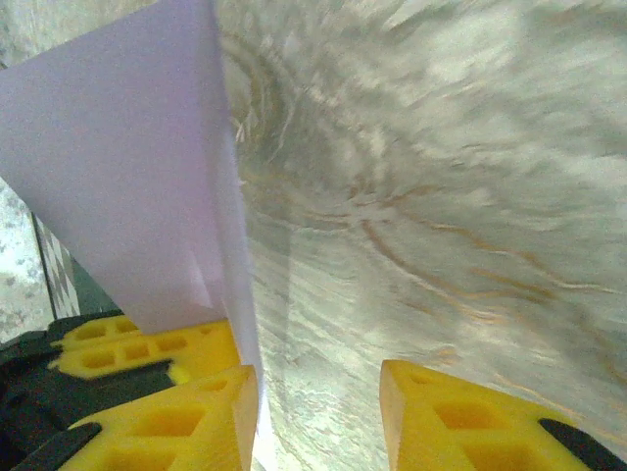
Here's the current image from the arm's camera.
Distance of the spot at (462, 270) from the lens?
Looks like 11.0 cm.

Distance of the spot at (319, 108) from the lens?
Looks like 13.6 cm.

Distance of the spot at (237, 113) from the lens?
Looks like 17.4 cm.

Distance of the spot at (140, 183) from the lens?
Looks like 12.2 cm.

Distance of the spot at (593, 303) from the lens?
Looks like 8.7 cm.

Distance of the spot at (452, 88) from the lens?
Looks like 10.0 cm.

